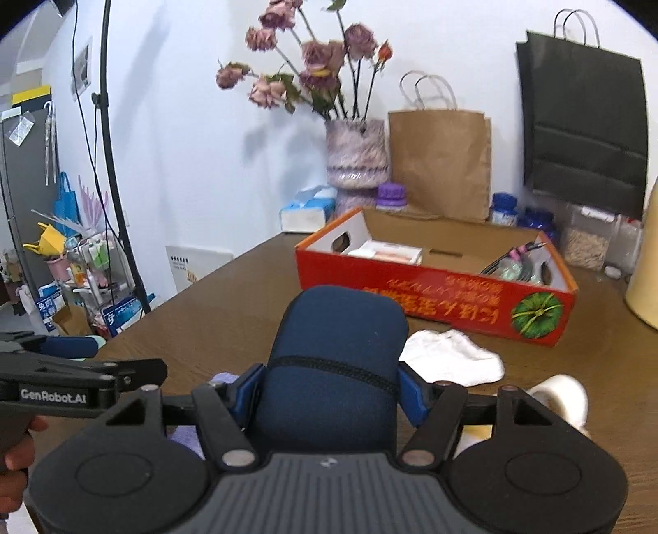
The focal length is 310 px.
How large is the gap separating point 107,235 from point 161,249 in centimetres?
50.6

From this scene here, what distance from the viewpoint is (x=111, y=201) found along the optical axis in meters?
1.27

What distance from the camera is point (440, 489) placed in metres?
0.04

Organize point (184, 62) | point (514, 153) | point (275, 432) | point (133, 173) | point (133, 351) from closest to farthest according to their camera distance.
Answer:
point (275, 432) → point (133, 351) → point (514, 153) → point (184, 62) → point (133, 173)

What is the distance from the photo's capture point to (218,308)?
15.25 inches

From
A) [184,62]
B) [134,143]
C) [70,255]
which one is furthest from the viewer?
[70,255]

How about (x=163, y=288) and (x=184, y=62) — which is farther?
(x=163, y=288)

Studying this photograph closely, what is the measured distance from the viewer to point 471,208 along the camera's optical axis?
532mm

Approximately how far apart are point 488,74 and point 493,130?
126mm

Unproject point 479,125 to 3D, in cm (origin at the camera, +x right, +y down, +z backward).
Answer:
(28.2, -32.4, -46.1)

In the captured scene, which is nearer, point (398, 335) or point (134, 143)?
point (398, 335)

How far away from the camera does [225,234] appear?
0.98 m

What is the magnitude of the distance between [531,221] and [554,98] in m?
0.25

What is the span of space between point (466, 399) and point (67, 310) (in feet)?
6.47

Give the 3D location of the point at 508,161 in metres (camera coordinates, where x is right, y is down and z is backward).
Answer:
(0.373, -0.284, -0.515)

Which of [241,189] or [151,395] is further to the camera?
[241,189]

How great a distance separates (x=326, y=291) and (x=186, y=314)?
0.29 m

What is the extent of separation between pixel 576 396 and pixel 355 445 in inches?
6.88

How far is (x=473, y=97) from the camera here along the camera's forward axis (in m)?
0.48

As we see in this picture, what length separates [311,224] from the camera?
0.63 metres

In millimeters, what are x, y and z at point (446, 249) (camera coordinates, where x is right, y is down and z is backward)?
(199, -81, -497)

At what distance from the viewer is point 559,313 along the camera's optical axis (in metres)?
0.25

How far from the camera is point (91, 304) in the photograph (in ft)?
4.48
